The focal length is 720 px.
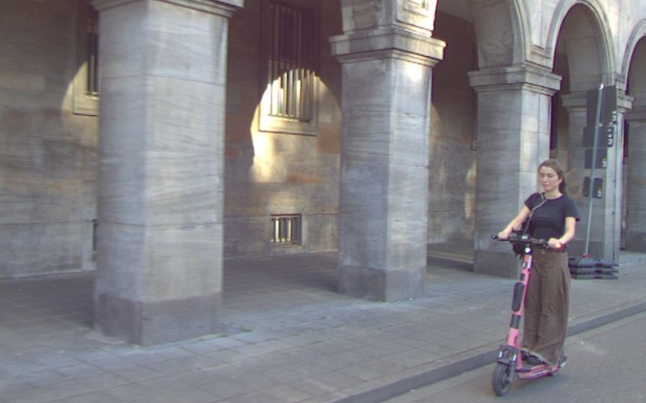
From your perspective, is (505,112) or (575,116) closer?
(505,112)

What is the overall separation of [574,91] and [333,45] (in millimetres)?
5521

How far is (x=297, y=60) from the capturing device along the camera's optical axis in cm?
1250

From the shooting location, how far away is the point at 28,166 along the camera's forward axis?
8.53 m

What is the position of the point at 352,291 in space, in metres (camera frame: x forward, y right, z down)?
(8.95, 0.34, 1.05)

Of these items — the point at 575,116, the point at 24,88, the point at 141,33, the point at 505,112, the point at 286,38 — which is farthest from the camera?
the point at 575,116

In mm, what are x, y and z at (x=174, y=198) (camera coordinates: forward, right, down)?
(6013, -1262, -24)

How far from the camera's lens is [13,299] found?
7057 mm

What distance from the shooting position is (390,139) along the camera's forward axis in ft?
28.3

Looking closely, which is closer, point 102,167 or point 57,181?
point 102,167

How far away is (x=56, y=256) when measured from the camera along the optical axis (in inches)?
350

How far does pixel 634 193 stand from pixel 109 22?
14.7 metres

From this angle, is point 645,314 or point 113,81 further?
point 645,314

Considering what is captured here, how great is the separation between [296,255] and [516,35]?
4.71m

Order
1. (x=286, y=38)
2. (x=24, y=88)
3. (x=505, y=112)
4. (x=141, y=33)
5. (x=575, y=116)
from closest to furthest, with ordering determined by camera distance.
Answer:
(x=141, y=33)
(x=24, y=88)
(x=505, y=112)
(x=286, y=38)
(x=575, y=116)

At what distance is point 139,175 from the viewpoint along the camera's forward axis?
19.1ft

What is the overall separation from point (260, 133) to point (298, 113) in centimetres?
132

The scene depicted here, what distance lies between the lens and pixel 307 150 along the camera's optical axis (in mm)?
12916

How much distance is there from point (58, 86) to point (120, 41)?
10.9 feet

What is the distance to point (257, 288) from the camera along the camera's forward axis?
8801 millimetres

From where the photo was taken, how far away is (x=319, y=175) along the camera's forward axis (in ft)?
43.2

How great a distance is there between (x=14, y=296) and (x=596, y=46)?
1154 centimetres

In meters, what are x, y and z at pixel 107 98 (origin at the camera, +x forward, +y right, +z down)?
(6.07, -1.86, -0.86)
